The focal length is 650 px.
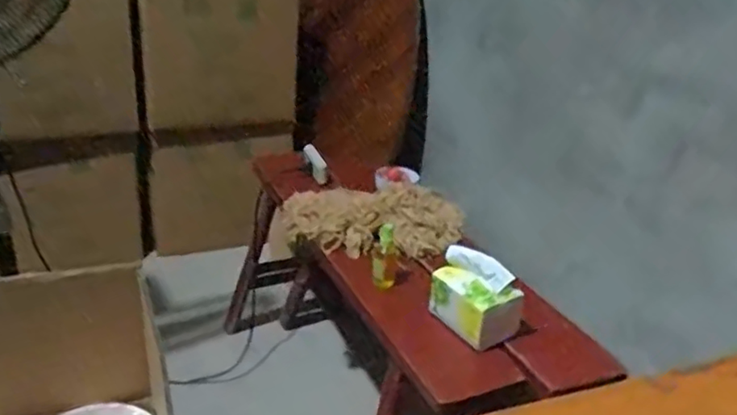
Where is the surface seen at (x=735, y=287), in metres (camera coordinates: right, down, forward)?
(0.588, 0.128, 1.028)

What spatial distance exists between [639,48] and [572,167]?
0.278m

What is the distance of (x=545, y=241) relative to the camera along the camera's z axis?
4.755 ft

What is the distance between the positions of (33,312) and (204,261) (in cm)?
95.2

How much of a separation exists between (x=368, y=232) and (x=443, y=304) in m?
0.316

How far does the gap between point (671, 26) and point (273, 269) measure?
1.112 meters

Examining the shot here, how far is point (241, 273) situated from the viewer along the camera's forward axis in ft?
5.795

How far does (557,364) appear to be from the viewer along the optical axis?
1083 millimetres

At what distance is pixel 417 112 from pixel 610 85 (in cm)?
55.3

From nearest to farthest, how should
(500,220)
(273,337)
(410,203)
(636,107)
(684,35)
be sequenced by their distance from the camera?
(684,35)
(636,107)
(410,203)
(500,220)
(273,337)

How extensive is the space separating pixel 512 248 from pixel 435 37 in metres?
0.596

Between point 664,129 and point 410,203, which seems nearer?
point 664,129

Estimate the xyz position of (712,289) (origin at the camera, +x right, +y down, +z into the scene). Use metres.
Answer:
(0.572, 0.136, 1.068)

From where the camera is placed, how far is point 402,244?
131.7 centimetres

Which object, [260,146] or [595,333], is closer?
[595,333]

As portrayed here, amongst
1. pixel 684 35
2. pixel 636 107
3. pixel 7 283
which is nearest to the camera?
pixel 7 283

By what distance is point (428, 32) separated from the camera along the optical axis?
1.702m

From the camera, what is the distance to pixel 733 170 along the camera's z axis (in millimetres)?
1029

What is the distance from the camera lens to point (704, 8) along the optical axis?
1062 millimetres

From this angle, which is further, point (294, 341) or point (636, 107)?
point (294, 341)

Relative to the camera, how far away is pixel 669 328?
1.131m

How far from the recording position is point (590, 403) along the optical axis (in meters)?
0.625

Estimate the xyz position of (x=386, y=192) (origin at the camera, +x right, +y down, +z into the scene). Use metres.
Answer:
(0.040, -0.033, 1.416)
